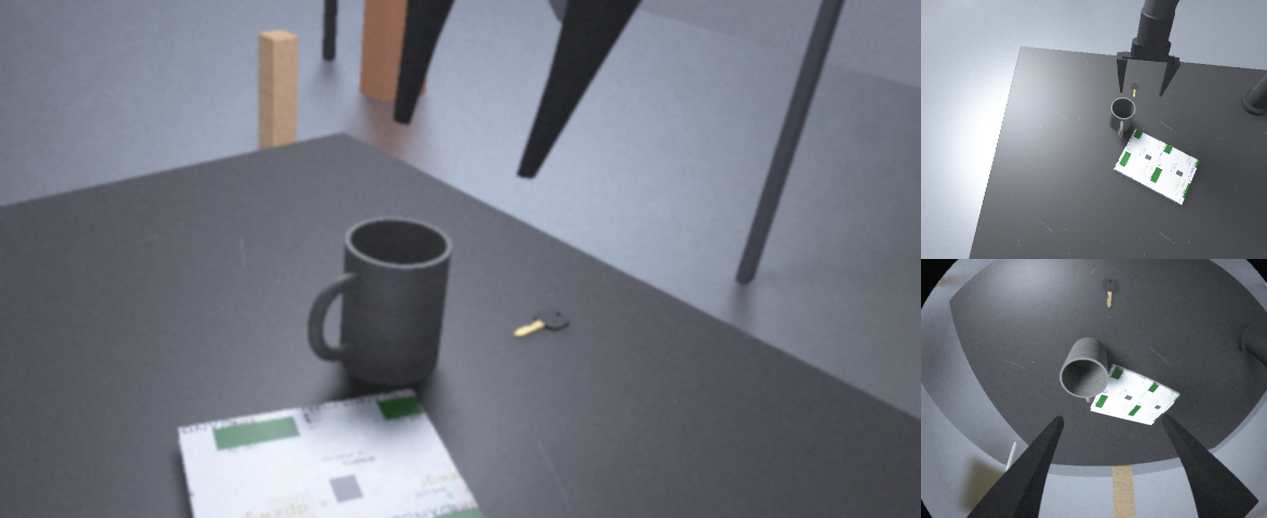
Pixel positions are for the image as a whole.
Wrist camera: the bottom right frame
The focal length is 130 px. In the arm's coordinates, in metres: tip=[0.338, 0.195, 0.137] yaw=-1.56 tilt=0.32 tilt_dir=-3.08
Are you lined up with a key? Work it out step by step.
Key: at (1109, 288)
Going straight down, the gripper lands at: (1107, 350)
Offset right in the image: about 0.005 m
Offset up in the image: about 0.117 m
Image right, in the arm's axes = (cos(yaw), sin(yaw)) = (cos(-1.56), sin(-1.56)) = (0.011, -1.000)
Image up, in the arm's axes = (-sin(yaw), cos(yaw)) = (1.000, 0.011)
Move = offset right * image right + offset up * image up = 0.005 * (0.011, -1.000) + 0.117 * (1.000, 0.011) = (0.117, -0.004) m
Goal = tip + move = (0.338, 0.195) + (0.117, -0.004) = (0.455, 0.191) m
Length of the move = sqrt(0.117^2 + (-0.004)^2) = 0.117 m
Lined up (within 0.02 m)? 0.117 >= 0.02, so no
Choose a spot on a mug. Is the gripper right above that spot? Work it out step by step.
Mug: at (1084, 371)
Going straight down, the gripper lands at: (1107, 350)
Offset right in the image: about -0.045 m
Offset up in the image: about -0.038 m
Image right, in the arm's axes = (cos(yaw), sin(yaw)) = (cos(-1.56), sin(-1.56)) = (0.011, -1.000)
Image up, in the arm's axes = (-sin(yaw), cos(yaw)) = (1.000, 0.011)
Move = offset right * image right + offset up * image up = -0.045 * (0.011, -1.000) + (-0.038) * (1.000, 0.011) = (-0.038, 0.045) m
Goal = tip + move = (0.338, 0.195) + (-0.038, 0.045) = (0.300, 0.240) m
Length of the move = sqrt((-0.038)^2 + 0.045^2) = 0.059 m
Lined up (within 0.02 m)? 0.059 >= 0.02, so no
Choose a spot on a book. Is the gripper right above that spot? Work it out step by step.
Book: at (1133, 397)
Going straight down, the gripper lands at: (1107, 350)
Offset right in the image: about 0.067 m
Offset up in the image: about -0.115 m
Image right, in the arm's axes = (cos(yaw), sin(yaw)) = (cos(-1.56), sin(-1.56)) = (0.011, -1.000)
Image up, in the arm's axes = (-sin(yaw), cos(yaw)) = (1.000, 0.011)
Move = offset right * image right + offset up * image up = 0.067 * (0.011, -1.000) + (-0.115) * (1.000, 0.011) = (-0.114, -0.068) m
Goal = tip + move = (0.338, 0.195) + (-0.114, -0.068) = (0.224, 0.127) m
Length of the move = sqrt((-0.114)^2 + (-0.068)^2) = 0.133 m
Lined up (within 0.02 m)? 0.133 >= 0.02, so no
